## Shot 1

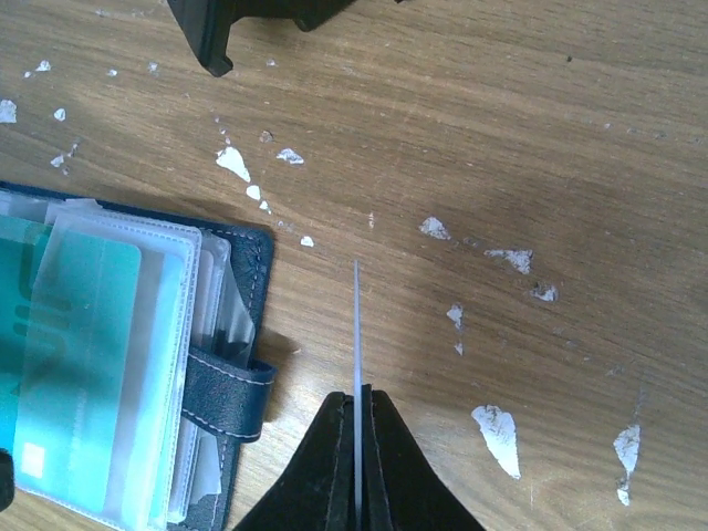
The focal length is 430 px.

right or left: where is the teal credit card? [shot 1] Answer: Left.
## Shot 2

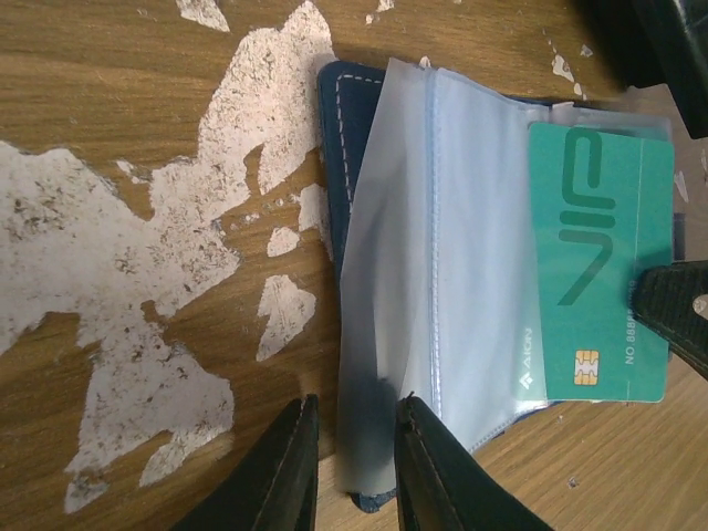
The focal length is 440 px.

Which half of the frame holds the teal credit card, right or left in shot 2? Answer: Right.
